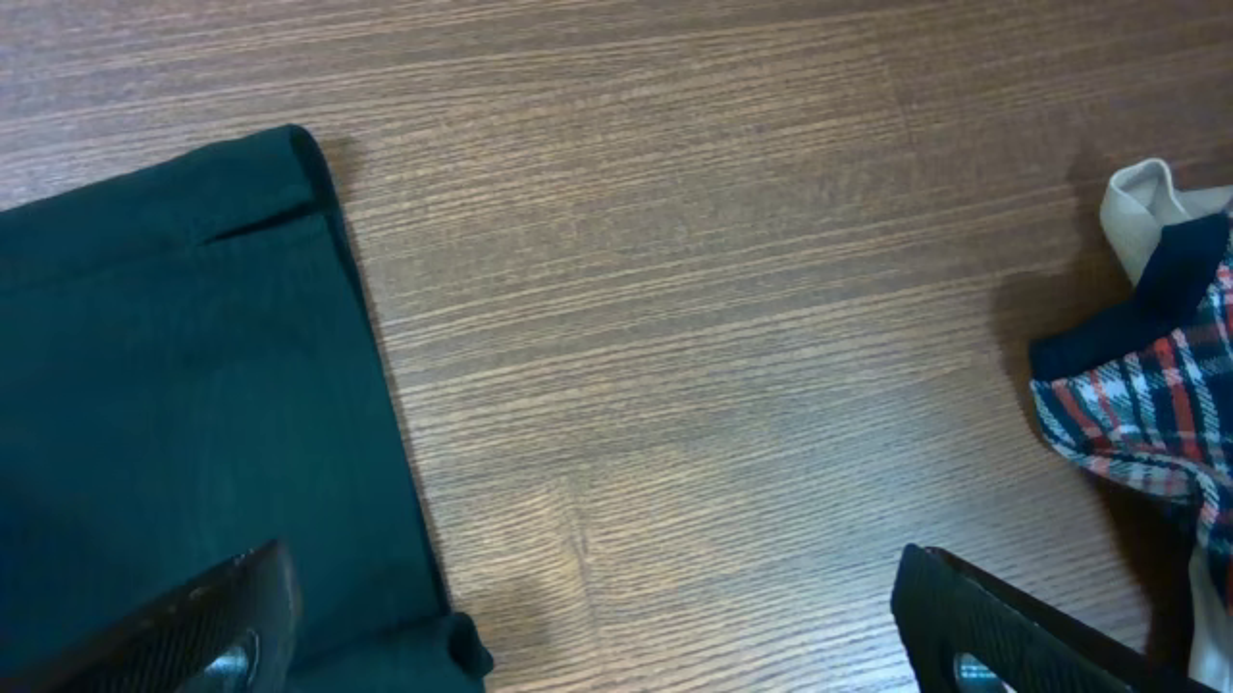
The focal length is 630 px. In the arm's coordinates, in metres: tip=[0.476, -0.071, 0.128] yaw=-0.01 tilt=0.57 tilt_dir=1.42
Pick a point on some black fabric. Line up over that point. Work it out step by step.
Black fabric: pixel (1128, 326)
Where the gripper would land: (579, 491)
Offset right in the image ≈ 0.196 m
Offset up in the image ≈ 0.059 m
Image right, in the arm's axes = (cos(yaw), sin(yaw)) = (cos(-0.01), sin(-0.01)) = (1.000, -0.010)
Image up, in the arm's axes = (-sin(yaw), cos(yaw)) = (0.010, 1.000)
Move = offset right × image right + offset up × image up = 0.196 × (1.000, -0.010) + 0.059 × (0.010, 1.000) = (0.197, 0.057) m
New position = tip + move = (0.476, -0.071) + (0.197, 0.057) = (0.673, -0.014) m
Distance to move = √(0.197² + 0.057²) = 0.205 m
Lined up already (within 0.02 m)? 0.205 ≥ 0.02, so no
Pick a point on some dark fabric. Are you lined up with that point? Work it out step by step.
Dark fabric: pixel (203, 441)
Where the gripper would land: (579, 491)
Offset right in the image ≈ -0.135 m
Offset up in the image ≈ 0.018 m
Image right, in the arm's axes = (cos(yaw), sin(yaw)) = (cos(-0.01), sin(-0.01)) = (1.000, -0.010)
Image up, in the arm's axes = (-sin(yaw), cos(yaw)) = (0.010, 1.000)
Move = offset right × image right + offset up × image up = -0.135 × (1.000, -0.010) + 0.018 × (0.010, 1.000) = (-0.135, 0.019) m
New position = tip + move = (0.476, -0.071) + (-0.135, 0.019) = (0.341, -0.052) m
Distance to move = √((-0.135)² + 0.019²) = 0.136 m
Lined up (within 0.02 m)? 0.136 ≥ 0.02, so no
